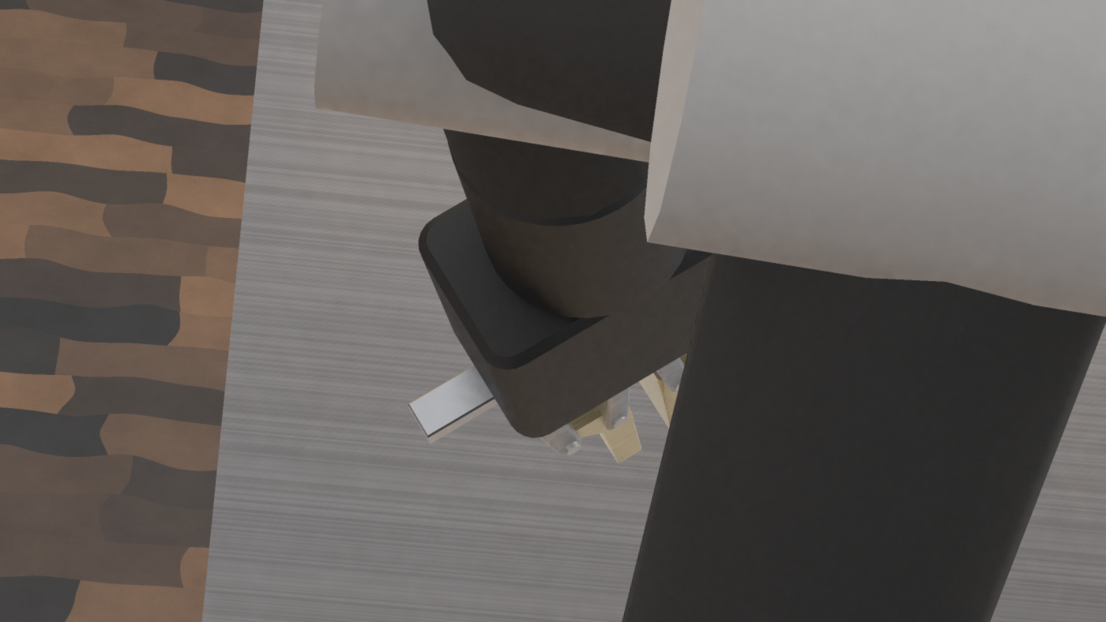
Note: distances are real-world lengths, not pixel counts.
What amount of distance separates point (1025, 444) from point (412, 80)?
0.21m

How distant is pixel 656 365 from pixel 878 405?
38.8 centimetres

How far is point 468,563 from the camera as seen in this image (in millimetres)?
1149

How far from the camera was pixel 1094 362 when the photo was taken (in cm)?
109.2

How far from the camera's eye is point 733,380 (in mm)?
369

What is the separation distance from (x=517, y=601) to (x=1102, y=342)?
0.838 ft

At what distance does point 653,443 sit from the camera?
1.11 meters

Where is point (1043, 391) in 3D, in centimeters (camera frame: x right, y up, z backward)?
(6.1, -1.0, -36.1)

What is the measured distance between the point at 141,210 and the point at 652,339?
5.567 ft

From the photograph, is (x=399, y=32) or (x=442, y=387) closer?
(x=399, y=32)

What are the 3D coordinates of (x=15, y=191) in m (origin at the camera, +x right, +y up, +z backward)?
(-0.441, 0.098, -2.376)

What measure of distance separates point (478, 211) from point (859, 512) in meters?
0.29

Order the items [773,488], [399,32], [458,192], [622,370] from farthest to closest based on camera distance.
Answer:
[458,192], [622,370], [399,32], [773,488]

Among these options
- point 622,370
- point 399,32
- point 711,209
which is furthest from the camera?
point 622,370

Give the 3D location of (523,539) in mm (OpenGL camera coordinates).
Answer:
(-12, -90, -1142)

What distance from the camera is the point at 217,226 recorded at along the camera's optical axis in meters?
2.38

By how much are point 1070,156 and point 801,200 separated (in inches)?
1.18

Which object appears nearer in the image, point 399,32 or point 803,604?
point 803,604

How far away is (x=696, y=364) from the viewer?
1.250 feet

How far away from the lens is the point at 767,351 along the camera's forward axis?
362 mm

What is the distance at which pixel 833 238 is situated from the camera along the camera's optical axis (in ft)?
1.08

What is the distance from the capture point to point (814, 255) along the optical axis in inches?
13.27

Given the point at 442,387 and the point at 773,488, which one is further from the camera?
the point at 442,387
